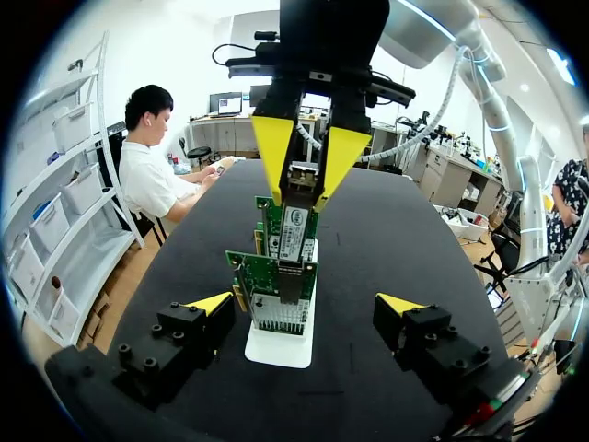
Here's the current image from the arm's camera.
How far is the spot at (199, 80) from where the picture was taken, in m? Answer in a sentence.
The depth at the spot at (199, 80) is 1.95 meters.
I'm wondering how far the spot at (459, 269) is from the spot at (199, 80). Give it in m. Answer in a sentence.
Going straight from the spot at (199, 80) to the spot at (459, 269) covers 3.34 meters.
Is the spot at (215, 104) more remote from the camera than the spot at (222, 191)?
yes
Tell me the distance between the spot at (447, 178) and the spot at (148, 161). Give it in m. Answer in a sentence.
The real-world distance between the spot at (447, 178) and the spot at (148, 161) is approximately 2.30 meters.
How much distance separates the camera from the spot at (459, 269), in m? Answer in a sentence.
In camera coordinates, the spot at (459, 269) has a depth of 0.32 meters.
